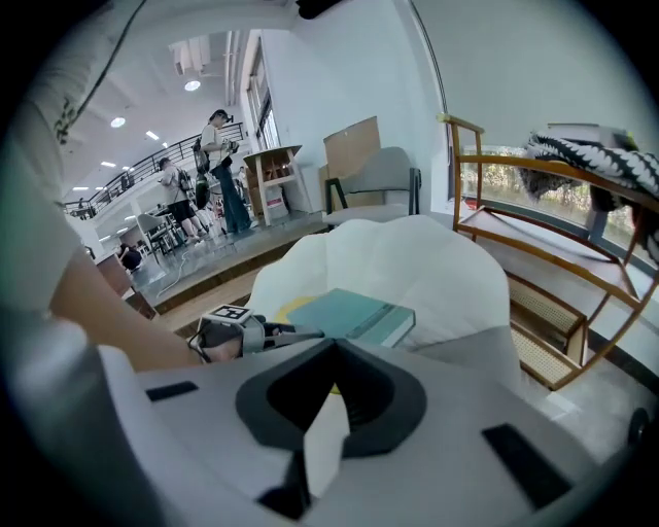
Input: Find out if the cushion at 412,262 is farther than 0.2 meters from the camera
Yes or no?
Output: yes
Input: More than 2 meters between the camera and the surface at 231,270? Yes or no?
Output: no
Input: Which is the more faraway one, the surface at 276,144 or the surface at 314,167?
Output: surface at 276,144
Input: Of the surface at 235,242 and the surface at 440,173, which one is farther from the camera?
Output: surface at 235,242
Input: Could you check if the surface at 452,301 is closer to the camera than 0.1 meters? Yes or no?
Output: no
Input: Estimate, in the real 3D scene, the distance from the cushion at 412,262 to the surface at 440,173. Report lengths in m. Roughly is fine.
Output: 0.7
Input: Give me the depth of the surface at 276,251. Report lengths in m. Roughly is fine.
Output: 1.3
